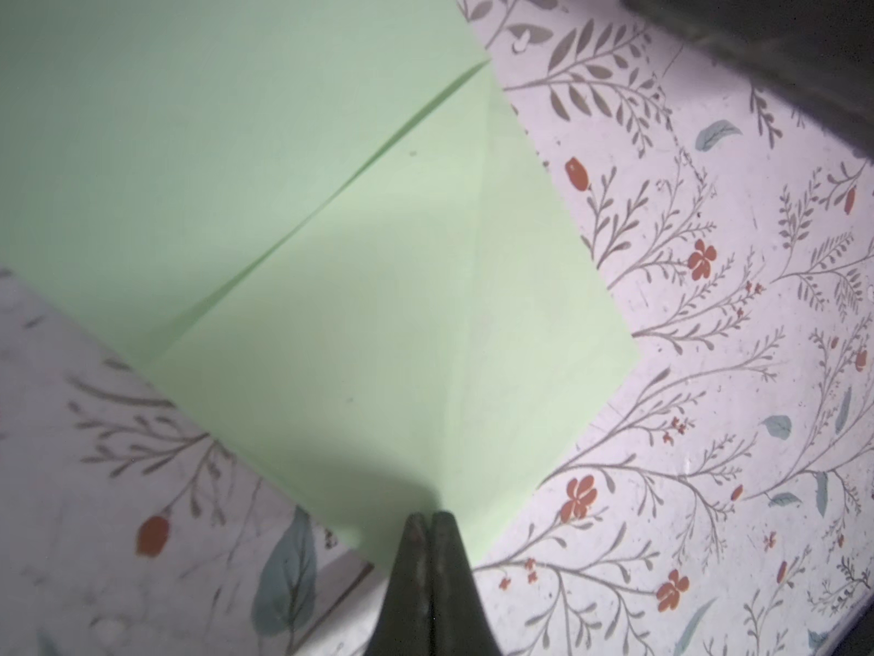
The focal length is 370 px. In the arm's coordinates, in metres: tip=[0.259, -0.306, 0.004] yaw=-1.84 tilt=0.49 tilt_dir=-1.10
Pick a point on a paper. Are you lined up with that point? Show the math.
Paper: pixel (337, 256)
Spot straight below the gripper: (423, 524)
Offset right in the image ≈ -0.020 m
Offset up in the image ≈ 0.066 m
Image right, in the arm's axes = (cos(yaw), sin(yaw)) = (cos(-1.84), sin(-1.84)) = (-0.266, -0.964)
Image up, in the arm's axes = (-sin(yaw), cos(yaw)) = (0.964, -0.266)
Move = offset right · image right + offset up · image up = -0.020 · (-0.266, -0.964) + 0.066 · (0.964, -0.266) = (0.069, 0.002) m
Target = tip + move = (0.259, -0.306) + (0.069, 0.002) = (0.328, -0.304) m
Length of the move = √(0.069² + 0.002²) = 0.069 m
Lined up (within 0.02 m)? 0.069 ≥ 0.02, so no
